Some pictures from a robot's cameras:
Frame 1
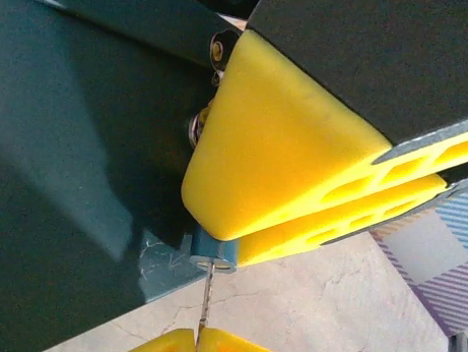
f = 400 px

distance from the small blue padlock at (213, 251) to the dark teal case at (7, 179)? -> 44mm.
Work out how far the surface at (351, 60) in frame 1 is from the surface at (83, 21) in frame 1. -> 47mm.
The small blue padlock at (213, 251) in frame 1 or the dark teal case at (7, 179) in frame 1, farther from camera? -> The small blue padlock.
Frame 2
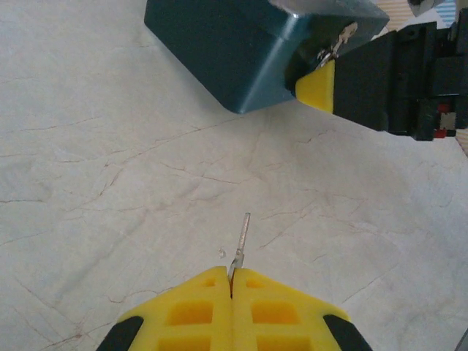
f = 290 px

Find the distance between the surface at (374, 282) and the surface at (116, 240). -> 221mm.
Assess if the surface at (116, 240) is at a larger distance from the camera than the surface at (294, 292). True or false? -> True.
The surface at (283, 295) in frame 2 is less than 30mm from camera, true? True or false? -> False.
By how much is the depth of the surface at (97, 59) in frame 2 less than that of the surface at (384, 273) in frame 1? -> 344mm.
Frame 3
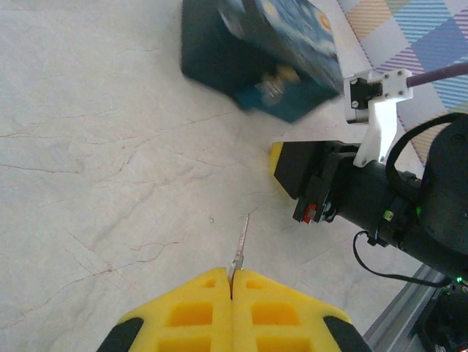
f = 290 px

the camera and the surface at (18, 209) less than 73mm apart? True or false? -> False.
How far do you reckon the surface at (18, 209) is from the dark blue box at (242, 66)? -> 209mm.
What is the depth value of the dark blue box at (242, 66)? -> 269mm.
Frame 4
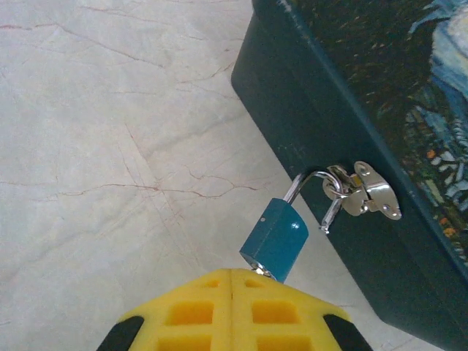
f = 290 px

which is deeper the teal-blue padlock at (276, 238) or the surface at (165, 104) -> The surface at (165, 104).
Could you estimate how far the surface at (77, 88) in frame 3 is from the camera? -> 212mm.
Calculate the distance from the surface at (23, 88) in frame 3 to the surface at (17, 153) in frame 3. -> 48mm.
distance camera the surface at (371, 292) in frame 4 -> 145mm.
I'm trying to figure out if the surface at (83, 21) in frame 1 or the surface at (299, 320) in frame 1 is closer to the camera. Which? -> The surface at (83, 21) in frame 1.
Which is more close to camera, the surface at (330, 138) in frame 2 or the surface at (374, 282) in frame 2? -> The surface at (374, 282) in frame 2.
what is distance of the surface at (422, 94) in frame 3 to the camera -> 672mm.
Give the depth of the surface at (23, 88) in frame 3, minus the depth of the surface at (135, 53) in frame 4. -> 34mm.
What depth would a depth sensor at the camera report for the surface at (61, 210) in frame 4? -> 136mm.
